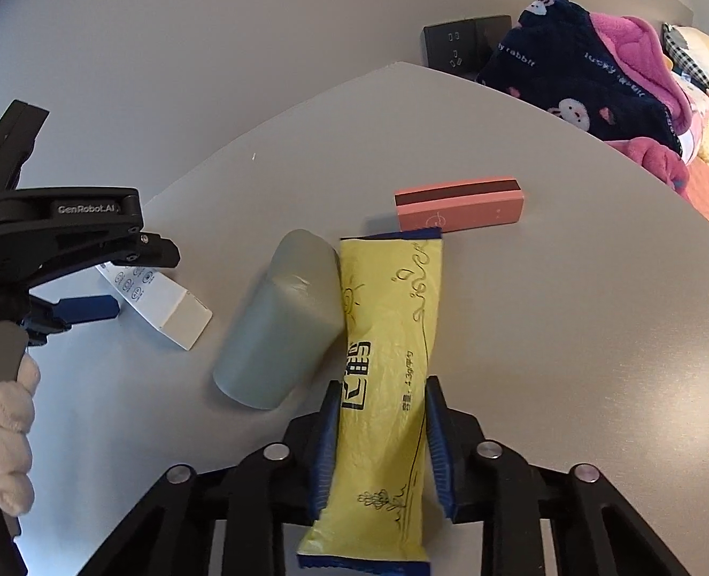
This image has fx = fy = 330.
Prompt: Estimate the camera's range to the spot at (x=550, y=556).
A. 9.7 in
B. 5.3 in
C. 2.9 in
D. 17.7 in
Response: C. 2.9 in

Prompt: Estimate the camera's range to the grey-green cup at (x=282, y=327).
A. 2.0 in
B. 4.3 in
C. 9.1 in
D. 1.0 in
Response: B. 4.3 in

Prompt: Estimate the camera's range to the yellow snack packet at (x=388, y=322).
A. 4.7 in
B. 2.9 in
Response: A. 4.7 in

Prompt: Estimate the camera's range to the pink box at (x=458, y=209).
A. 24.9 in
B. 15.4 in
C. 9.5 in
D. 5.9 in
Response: D. 5.9 in

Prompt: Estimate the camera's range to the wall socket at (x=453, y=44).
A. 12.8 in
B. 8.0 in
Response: A. 12.8 in

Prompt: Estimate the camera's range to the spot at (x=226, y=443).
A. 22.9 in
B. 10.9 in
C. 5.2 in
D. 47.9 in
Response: C. 5.2 in

